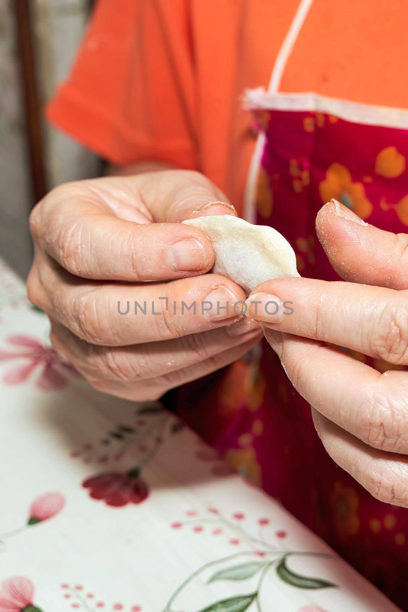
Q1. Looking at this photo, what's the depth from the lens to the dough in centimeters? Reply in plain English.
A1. Around 25.7 cm.

